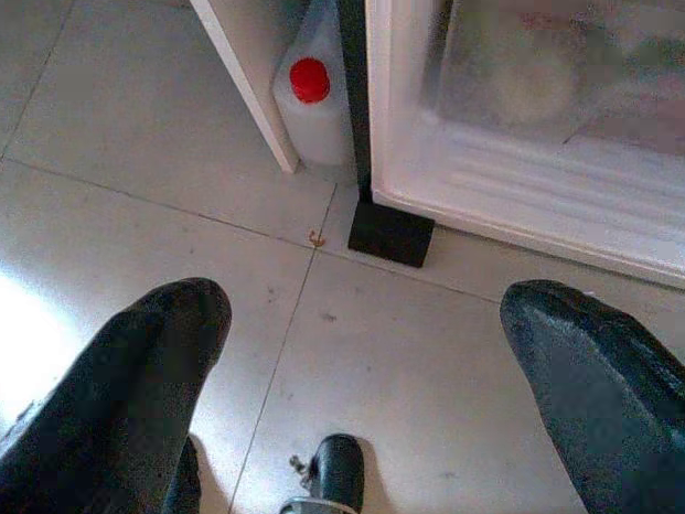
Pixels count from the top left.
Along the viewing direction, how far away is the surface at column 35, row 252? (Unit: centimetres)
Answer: Approximately 67.6 cm
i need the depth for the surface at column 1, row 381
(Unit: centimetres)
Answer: Approximately 64.9 cm
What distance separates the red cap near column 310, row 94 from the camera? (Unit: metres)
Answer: Approximately 0.455 m
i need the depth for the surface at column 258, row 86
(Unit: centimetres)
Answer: Approximately 48.6 cm
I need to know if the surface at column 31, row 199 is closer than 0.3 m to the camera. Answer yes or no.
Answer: No
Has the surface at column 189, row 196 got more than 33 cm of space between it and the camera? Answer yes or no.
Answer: Yes
